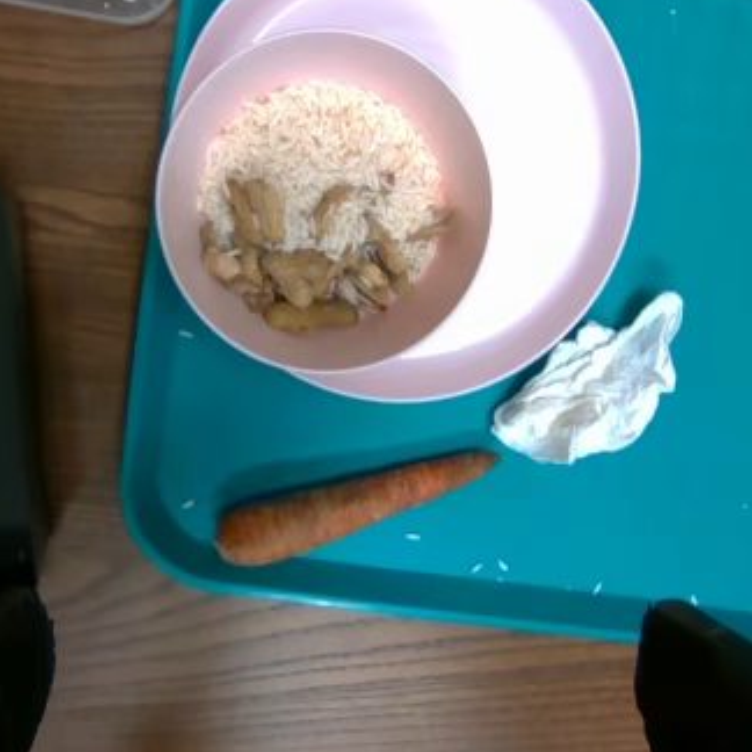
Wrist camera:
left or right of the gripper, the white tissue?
right
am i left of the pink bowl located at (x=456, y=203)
yes
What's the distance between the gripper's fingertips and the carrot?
~0.229m
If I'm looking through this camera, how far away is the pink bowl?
~0.289m
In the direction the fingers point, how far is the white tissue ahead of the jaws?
~0.213m
